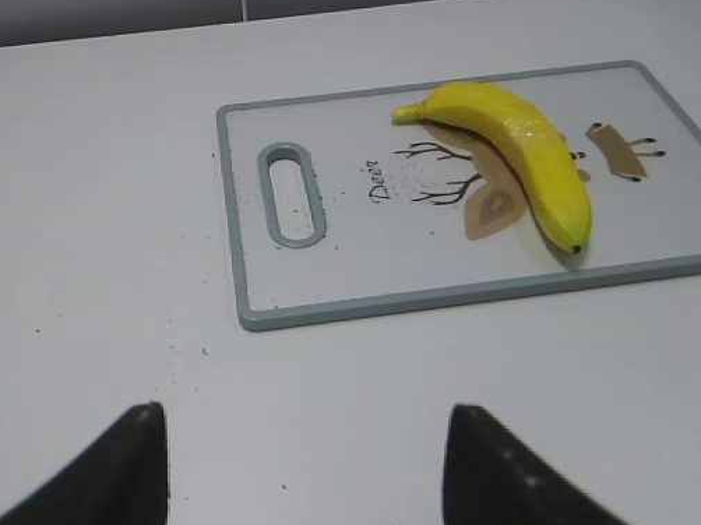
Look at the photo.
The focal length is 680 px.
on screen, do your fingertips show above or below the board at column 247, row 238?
Below.

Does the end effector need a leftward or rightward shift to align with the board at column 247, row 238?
left

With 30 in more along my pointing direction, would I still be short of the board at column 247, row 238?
No.

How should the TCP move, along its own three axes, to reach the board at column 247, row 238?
Left 1.4 in, down 2.7 in and forward 13.7 in.

